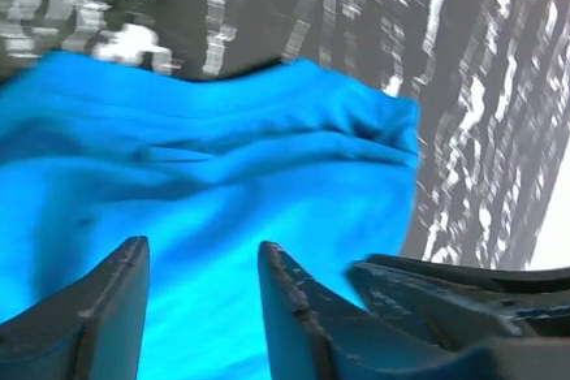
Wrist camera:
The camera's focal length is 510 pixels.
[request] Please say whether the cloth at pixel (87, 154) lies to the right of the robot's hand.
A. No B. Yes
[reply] A.
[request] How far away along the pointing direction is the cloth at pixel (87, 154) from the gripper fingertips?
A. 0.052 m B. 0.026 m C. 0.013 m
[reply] A.
